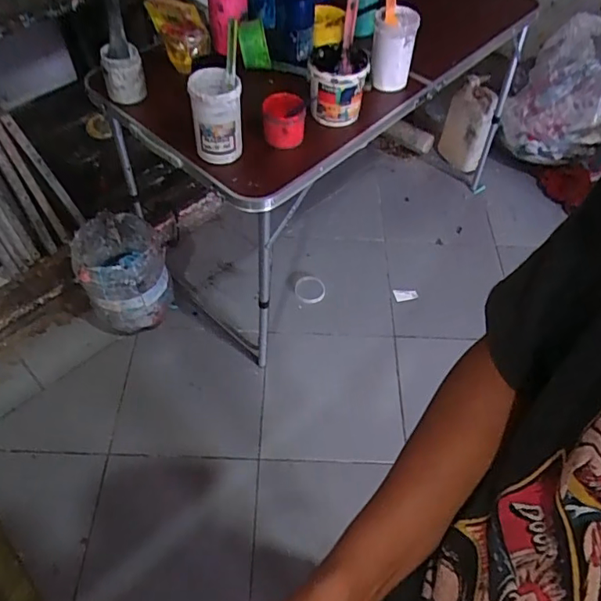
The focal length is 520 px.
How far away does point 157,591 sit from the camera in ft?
3.968

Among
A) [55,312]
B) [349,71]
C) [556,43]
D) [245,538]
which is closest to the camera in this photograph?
[349,71]

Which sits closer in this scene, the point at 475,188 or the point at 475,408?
the point at 475,408

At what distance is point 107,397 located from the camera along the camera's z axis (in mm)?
1462

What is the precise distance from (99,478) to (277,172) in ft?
2.968

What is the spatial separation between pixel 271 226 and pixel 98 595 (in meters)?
0.928

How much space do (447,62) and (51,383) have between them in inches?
52.90

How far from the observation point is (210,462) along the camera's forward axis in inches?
54.41

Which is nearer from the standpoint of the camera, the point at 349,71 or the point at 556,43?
the point at 349,71

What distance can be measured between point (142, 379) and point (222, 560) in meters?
0.544

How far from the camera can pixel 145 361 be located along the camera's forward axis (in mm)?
1536

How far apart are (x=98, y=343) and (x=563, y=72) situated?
173.2 cm

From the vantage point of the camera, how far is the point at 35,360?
4.910ft

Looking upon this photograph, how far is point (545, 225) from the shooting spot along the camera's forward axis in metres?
1.988

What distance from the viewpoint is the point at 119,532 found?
127.1 centimetres

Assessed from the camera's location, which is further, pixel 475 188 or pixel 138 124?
pixel 475 188

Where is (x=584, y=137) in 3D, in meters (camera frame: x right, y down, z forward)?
(0.968, -0.555, 1.766)

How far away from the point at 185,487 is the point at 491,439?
1133 millimetres

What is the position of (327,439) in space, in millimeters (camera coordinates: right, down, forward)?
(75, 384, 1434)

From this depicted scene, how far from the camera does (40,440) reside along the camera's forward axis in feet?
4.545

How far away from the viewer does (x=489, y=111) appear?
178.7cm

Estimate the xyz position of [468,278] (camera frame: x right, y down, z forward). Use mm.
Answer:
(592, -79, 1830)

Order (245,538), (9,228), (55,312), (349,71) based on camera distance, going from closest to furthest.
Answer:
(349,71) < (245,538) < (9,228) < (55,312)
